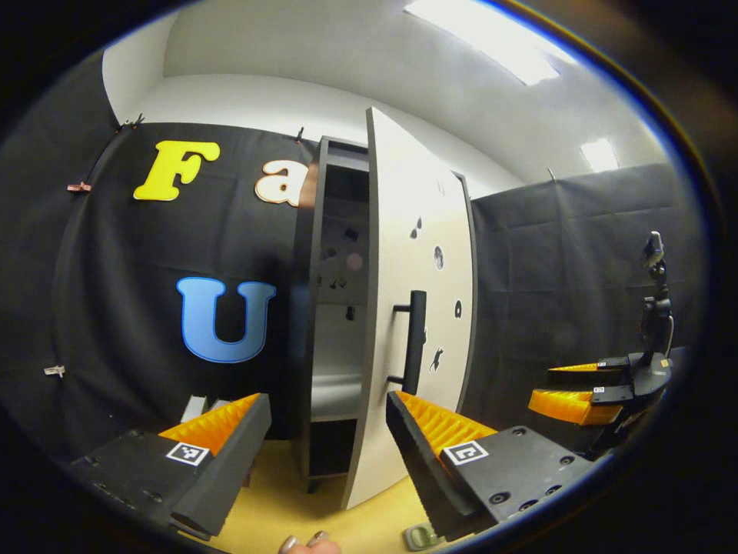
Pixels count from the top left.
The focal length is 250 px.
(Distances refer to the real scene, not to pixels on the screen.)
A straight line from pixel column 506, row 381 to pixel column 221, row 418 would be 53.1 inches long.
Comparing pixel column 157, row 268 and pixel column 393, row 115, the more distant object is pixel column 393, row 115.
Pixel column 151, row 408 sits 18.2 inches from the camera.
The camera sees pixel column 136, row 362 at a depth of 18.6 inches.
